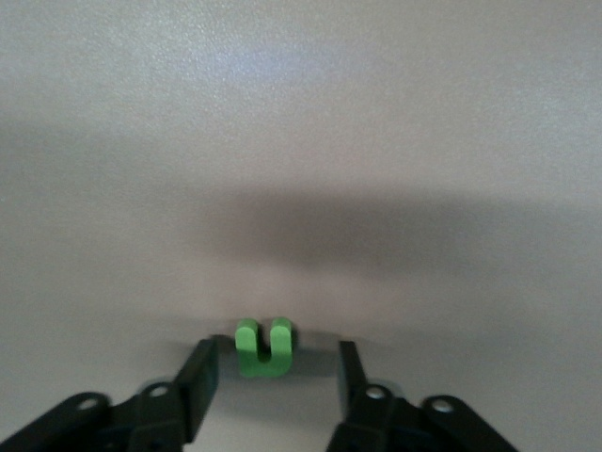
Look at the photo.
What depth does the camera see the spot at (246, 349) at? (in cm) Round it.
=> 15
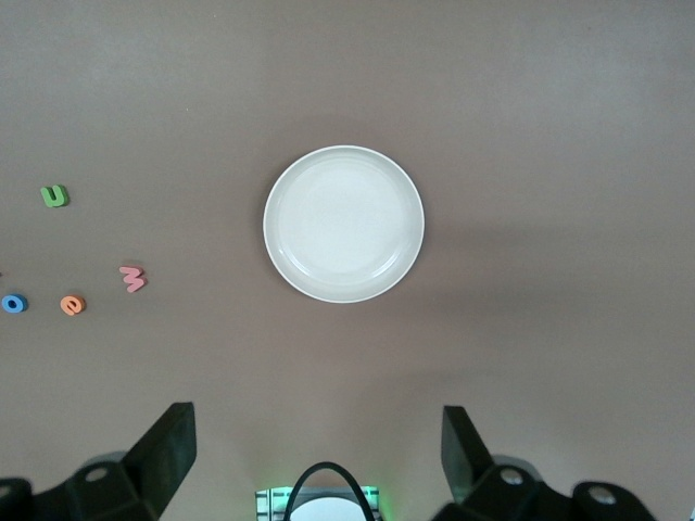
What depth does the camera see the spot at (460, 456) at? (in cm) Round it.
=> 12
